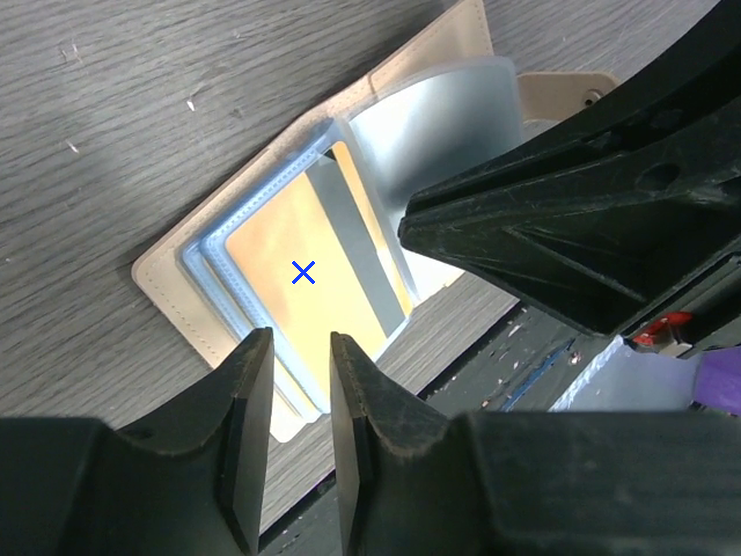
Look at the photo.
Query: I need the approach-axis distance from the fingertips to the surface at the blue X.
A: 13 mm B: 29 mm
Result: B
